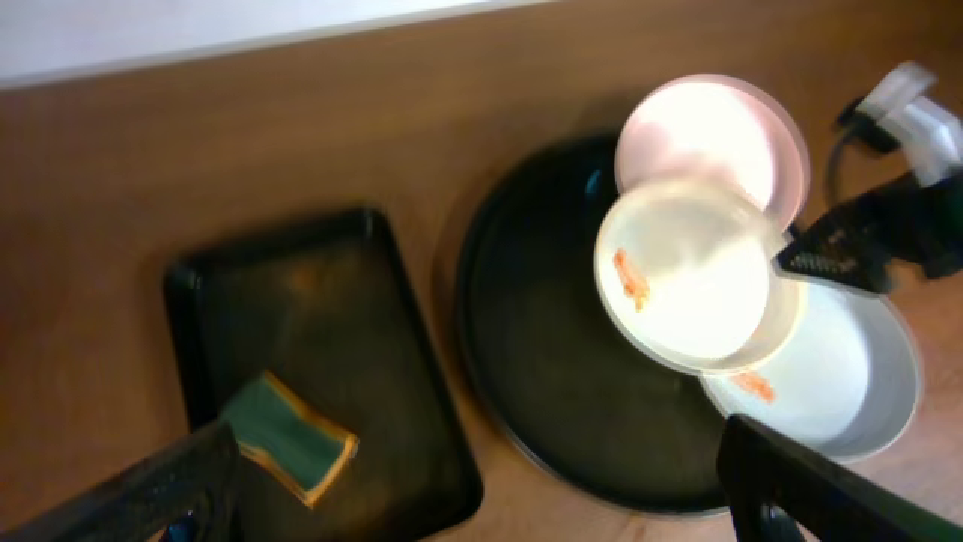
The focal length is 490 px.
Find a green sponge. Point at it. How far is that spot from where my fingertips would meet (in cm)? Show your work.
Where the fingertips would meet: pixel (477, 445), depth ~ 9.5 cm
Green sponge: pixel (292, 441), depth ~ 36.5 cm
Ahead = object depth - fingertip depth = 36.5 - 9.5 = 27.0 cm
Right of the fingertips ~ -14.1 cm
Down from the fingertips ~ 9.4 cm
Distance = sqrt(ahead**2 + right**2 + down**2) = sqrt(27.0**2 + (-14.1)**2 + 9.4**2) = 31.9 cm
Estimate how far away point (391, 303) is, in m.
0.436
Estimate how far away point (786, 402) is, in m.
0.433
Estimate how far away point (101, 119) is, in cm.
48.4
